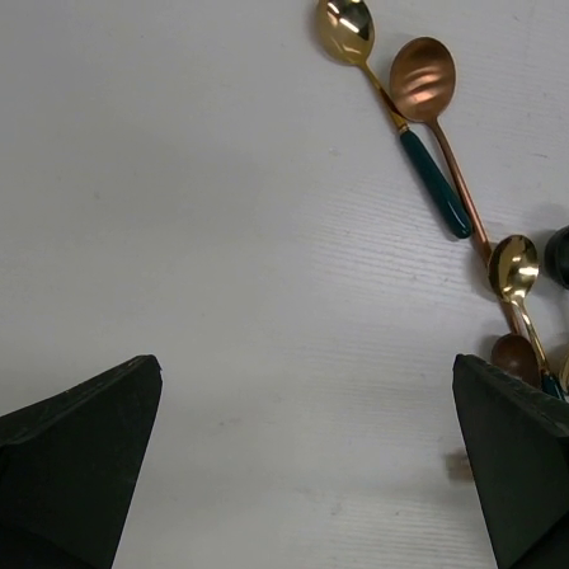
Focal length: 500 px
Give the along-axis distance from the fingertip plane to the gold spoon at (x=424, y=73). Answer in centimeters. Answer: 23.8 cm or so.
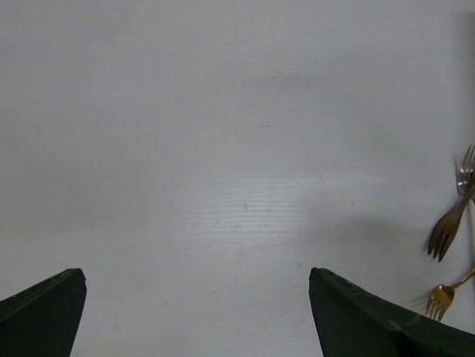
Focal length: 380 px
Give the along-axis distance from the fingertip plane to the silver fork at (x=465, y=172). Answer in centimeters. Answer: 23.9 cm or so.
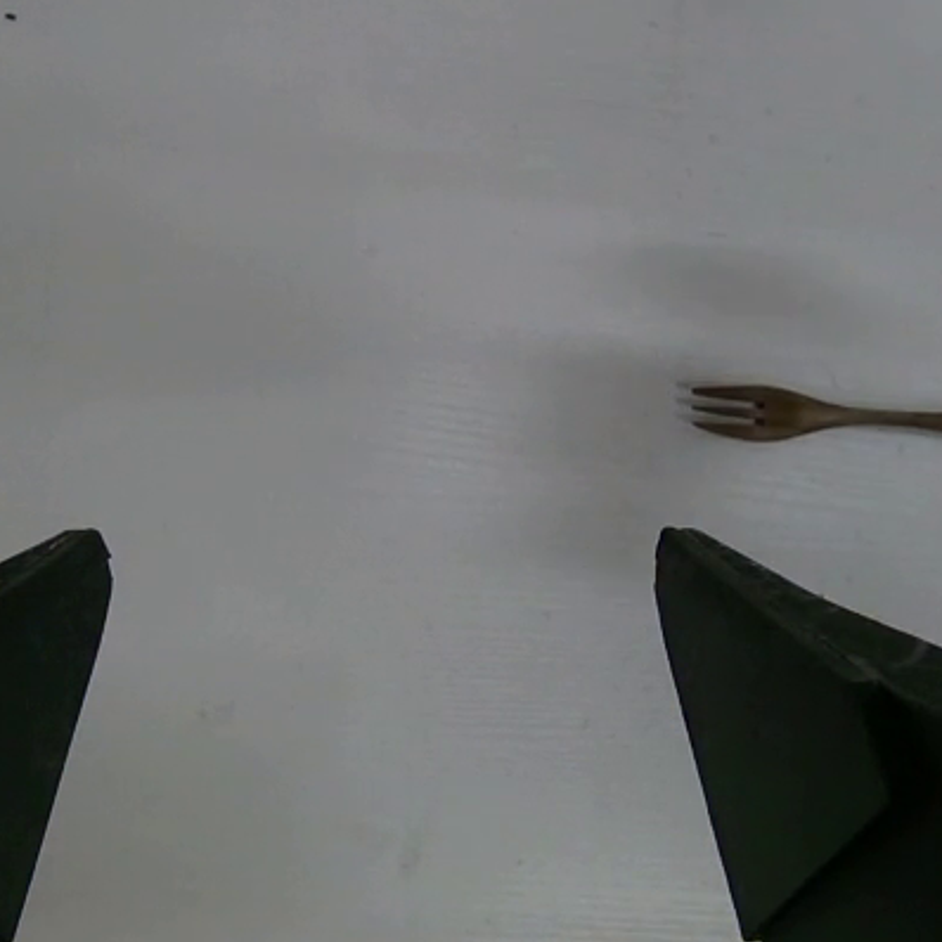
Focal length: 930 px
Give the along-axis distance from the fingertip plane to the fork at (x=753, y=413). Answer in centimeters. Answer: 17.7 cm or so.
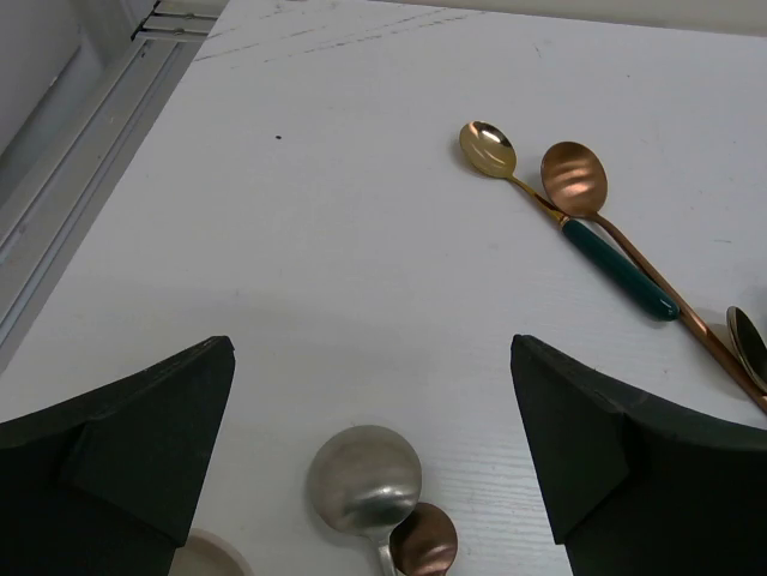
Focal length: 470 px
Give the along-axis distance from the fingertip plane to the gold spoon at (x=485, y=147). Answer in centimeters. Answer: 19.1 cm or so.
